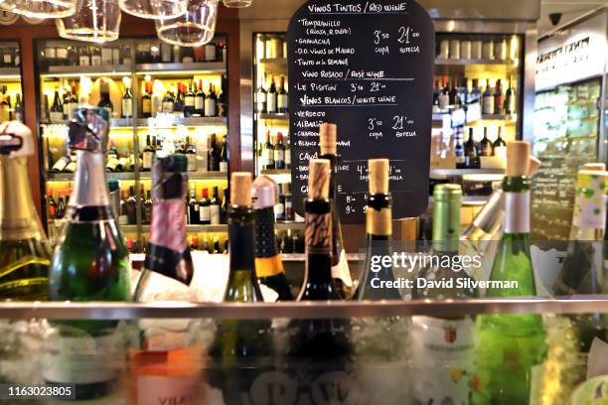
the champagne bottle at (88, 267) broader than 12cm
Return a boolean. false
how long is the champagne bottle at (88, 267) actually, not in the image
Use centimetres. about 30.0cm
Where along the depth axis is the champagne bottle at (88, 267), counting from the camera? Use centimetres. about 77.0cm
